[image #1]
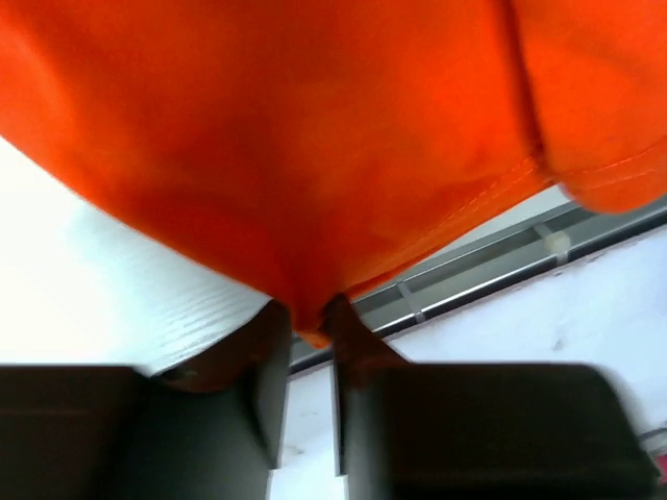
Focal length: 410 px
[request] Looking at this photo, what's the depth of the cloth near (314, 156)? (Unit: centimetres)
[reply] 10.4 cm
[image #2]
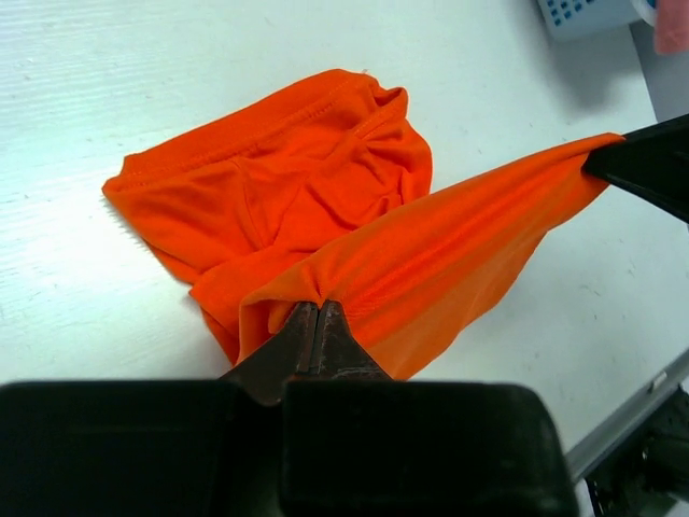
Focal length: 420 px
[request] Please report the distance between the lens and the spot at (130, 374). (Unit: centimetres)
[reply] 26.1 cm
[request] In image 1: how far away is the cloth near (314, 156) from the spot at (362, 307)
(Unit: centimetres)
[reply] 8.2 cm
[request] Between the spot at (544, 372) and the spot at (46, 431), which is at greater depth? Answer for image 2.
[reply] the spot at (544, 372)
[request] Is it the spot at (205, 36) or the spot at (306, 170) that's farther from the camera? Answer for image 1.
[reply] the spot at (306, 170)
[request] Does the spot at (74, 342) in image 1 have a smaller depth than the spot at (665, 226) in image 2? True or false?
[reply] true
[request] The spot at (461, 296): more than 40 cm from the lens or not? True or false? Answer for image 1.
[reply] false
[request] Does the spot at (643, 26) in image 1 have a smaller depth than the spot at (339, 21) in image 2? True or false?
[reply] true
